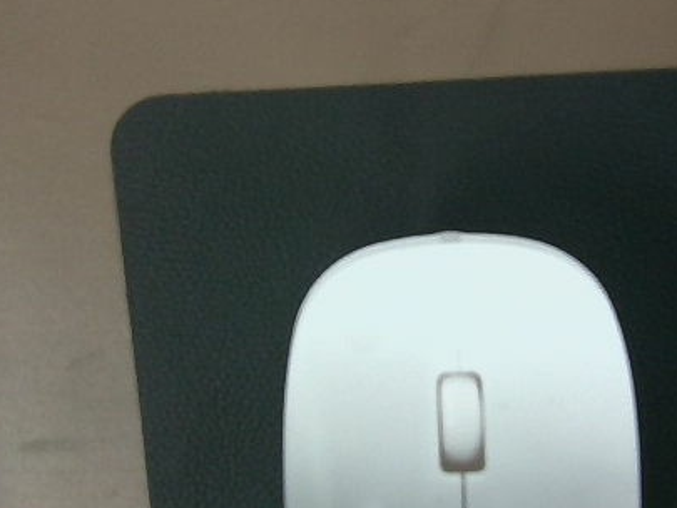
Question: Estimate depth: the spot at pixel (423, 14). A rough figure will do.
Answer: approx. 0.17 m

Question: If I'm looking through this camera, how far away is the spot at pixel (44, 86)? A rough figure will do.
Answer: approx. 0.17 m

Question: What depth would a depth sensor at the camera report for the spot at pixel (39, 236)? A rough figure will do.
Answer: approx. 0.17 m

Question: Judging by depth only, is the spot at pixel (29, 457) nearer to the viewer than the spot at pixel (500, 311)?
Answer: nope

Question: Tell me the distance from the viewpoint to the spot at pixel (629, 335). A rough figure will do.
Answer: approx. 0.17 m

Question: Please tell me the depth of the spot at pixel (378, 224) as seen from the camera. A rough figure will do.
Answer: approx. 0.17 m

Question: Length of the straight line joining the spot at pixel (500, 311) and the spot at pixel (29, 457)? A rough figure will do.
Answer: approx. 0.11 m

